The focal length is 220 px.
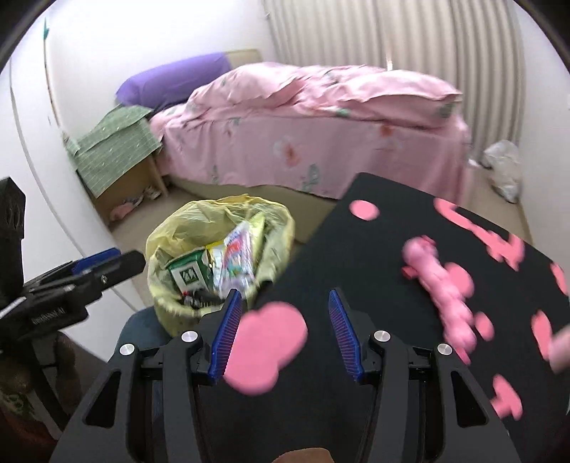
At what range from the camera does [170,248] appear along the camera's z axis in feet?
1.10

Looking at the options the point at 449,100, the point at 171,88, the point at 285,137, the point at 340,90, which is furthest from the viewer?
the point at 171,88

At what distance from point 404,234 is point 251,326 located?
0.721 feet

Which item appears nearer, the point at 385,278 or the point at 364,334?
the point at 364,334

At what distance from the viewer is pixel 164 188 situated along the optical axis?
5.137 ft

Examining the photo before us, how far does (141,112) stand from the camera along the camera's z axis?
1083 millimetres

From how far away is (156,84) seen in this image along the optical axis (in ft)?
4.06

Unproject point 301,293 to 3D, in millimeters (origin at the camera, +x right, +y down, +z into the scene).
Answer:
(16, 54, 217)

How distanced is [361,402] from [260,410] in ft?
0.27

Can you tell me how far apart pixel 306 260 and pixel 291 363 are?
117mm

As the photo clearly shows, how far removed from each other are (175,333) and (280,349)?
17.6 cm

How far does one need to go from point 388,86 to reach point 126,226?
5.969 feet

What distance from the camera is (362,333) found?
8.0 centimetres

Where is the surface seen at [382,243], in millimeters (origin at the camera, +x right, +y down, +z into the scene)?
(120, 5, 256)

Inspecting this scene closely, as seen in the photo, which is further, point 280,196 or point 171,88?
point 171,88

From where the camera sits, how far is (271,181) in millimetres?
798

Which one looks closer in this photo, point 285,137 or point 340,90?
point 340,90

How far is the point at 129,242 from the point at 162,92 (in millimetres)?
1228

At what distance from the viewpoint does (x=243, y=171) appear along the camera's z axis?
868 millimetres

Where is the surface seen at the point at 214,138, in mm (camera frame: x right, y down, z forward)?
(-316, -445, 872)

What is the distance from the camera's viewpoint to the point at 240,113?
69.3 cm

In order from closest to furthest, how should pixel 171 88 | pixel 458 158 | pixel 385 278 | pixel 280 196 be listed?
pixel 385 278, pixel 458 158, pixel 280 196, pixel 171 88

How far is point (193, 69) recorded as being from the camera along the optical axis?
140.6 cm
